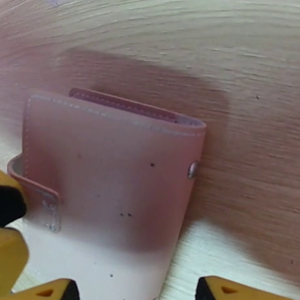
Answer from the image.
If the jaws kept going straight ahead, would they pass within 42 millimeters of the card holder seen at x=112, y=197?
yes

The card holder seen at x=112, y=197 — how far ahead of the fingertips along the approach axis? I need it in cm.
around 2.8 centimeters

